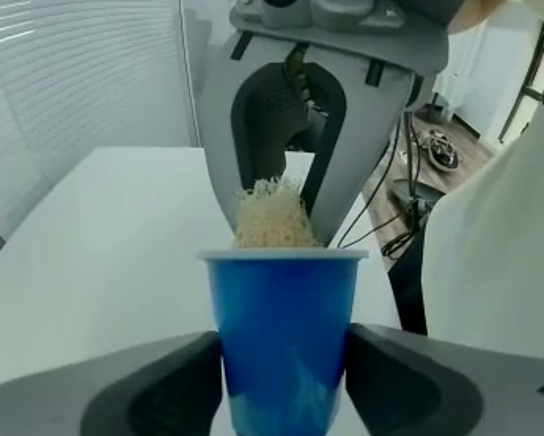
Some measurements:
Q: Can you see the cup?
A: Yes
